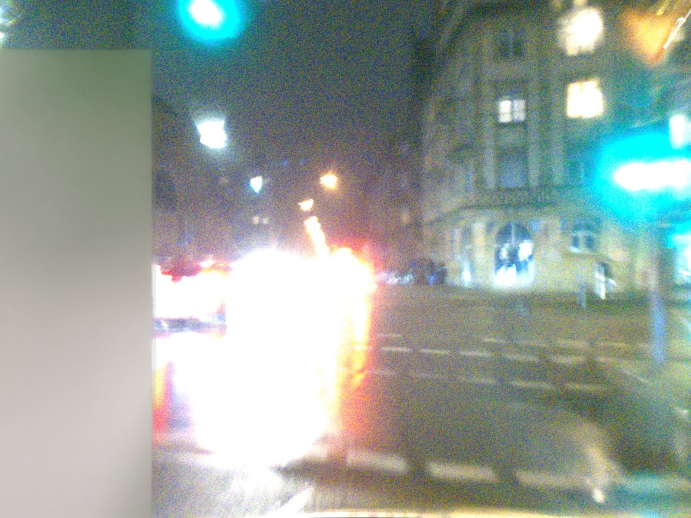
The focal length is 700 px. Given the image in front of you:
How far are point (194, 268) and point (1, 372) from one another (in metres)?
9.54

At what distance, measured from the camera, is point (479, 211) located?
40844mm

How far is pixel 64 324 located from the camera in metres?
8.09

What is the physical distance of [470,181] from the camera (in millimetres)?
44505

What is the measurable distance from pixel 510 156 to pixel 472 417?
35608mm

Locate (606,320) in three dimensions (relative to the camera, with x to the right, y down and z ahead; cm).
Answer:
(1414, 316, 3748)

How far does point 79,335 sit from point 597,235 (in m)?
34.5

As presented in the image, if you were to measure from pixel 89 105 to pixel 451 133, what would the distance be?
3654cm

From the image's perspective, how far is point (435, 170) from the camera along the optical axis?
172ft

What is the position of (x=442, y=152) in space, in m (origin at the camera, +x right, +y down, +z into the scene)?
(7.29, -7.59, 51.91)

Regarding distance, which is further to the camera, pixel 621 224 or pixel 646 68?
pixel 621 224

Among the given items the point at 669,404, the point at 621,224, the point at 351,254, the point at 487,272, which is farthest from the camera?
the point at 487,272

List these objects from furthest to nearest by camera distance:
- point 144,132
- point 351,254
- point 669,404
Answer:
point 144,132 → point 351,254 → point 669,404

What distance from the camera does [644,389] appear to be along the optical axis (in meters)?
7.71

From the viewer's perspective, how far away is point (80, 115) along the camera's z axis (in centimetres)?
6654

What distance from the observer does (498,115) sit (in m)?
40.6

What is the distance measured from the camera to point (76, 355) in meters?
8.34

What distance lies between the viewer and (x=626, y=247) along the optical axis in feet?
122

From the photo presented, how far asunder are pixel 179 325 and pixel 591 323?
28536 mm

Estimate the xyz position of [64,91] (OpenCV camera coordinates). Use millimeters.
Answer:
(-26875, -15239, 67277)

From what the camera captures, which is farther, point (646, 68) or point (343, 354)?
point (343, 354)

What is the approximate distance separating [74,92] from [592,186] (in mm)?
49748

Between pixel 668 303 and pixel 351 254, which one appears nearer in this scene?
pixel 668 303
